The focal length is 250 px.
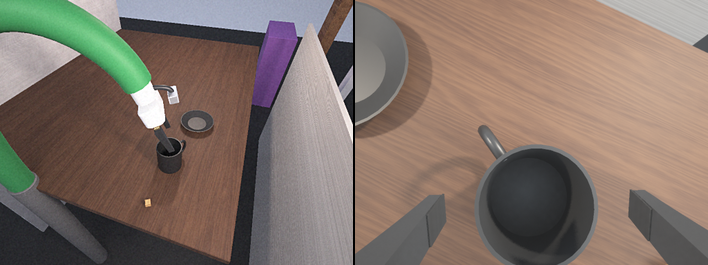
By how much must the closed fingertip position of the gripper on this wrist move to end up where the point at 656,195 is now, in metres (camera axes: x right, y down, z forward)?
(0.138, 0.030, 0.141)

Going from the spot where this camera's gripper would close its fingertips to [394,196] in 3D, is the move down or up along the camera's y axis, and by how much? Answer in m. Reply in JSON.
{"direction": "down", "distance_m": 0.027}

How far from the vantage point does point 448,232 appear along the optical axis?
0.259 meters

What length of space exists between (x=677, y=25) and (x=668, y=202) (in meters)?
0.526

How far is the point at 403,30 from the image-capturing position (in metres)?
0.295

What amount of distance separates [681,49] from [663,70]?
1.55 inches

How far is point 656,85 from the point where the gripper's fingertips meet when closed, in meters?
0.244

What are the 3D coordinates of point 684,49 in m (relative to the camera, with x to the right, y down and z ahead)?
(0.195, -0.106, 0.317)

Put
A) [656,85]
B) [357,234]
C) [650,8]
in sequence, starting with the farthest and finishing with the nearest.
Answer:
[650,8] → [656,85] → [357,234]

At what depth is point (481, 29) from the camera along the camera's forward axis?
0.991ft

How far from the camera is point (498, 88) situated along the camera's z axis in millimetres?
290

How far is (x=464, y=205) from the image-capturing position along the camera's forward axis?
0.265m

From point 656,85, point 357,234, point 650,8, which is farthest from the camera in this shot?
point 650,8

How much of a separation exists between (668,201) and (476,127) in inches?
9.17

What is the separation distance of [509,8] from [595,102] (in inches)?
6.25

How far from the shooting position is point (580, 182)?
206 millimetres

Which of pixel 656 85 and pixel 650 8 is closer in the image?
pixel 656 85

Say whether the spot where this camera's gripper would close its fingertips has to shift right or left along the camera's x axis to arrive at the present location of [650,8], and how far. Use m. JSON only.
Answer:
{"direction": "right", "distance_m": 0.288}

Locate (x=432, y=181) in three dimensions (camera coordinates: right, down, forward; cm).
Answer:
(-10.6, 5.2, 26.7)

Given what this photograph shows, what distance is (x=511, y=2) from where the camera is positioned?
311 mm

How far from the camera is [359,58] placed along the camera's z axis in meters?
0.281

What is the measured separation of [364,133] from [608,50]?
29.9cm

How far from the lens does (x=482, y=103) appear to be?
0.286 metres

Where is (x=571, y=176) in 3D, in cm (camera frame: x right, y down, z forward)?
(3.6, 4.1, 22.9)

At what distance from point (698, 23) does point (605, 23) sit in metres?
0.425

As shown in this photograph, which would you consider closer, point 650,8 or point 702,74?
point 702,74
